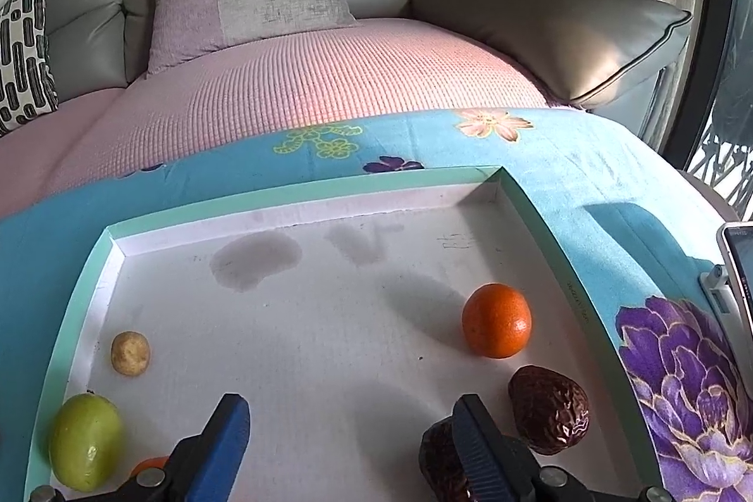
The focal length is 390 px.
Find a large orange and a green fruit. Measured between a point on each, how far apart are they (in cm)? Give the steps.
Large orange: at (495, 313), depth ≈ 16.6 cm
Green fruit: at (88, 433), depth ≈ 14.2 cm
Gap in the image plane ≈ 19.4 cm
Depth gap = 16.6 − 14.2 = 2.4 cm
Distance = √(gap in the image plane² + depth gap²) = √(19.4² + 2.4²) = 19.5 cm
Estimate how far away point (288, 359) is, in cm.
19.7
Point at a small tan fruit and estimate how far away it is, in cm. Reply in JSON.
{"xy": [130, 350], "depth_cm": 18.4}
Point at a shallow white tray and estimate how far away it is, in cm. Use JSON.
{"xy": [316, 301], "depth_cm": 21.8}
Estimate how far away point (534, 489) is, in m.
0.069
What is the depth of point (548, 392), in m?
0.143
